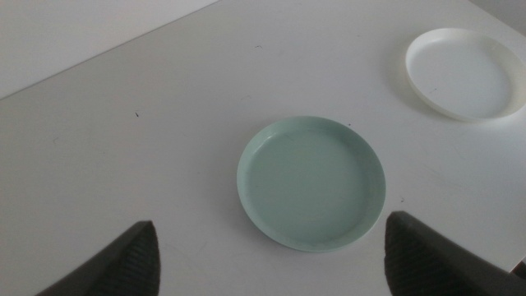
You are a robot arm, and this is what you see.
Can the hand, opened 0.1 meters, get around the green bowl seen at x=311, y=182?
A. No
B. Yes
A. No
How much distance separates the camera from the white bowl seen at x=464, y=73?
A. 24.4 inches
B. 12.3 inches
A. 24.4 inches
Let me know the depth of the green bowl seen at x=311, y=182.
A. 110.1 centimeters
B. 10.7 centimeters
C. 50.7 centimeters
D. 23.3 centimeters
C. 50.7 centimeters
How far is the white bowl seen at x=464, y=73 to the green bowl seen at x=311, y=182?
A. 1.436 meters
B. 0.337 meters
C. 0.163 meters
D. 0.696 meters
B. 0.337 meters
